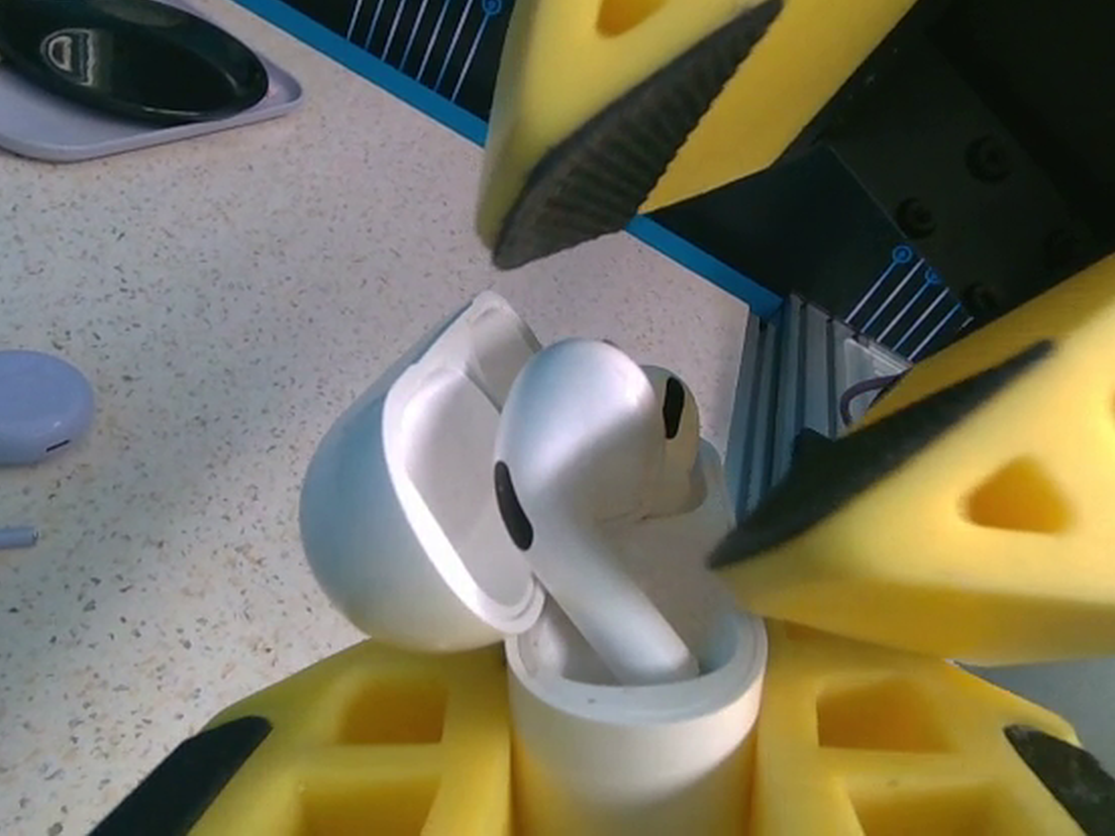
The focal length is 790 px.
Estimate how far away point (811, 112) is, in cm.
9.0
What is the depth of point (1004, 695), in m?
0.065
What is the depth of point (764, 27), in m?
0.055
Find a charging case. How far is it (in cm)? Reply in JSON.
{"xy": [409, 548], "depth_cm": 5.2}
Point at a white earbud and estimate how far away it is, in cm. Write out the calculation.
Location: (578, 433)
Endpoints: (562, 341), (608, 667)
Size in the image = sqrt((608 - 562)**2 + (667 - 341)**2) = 329 px
Actual size ~ 3.0 cm
Distance from the camera = focal length * actual size / size in the image = 790 * 3.0 / 329 = 7.2 cm
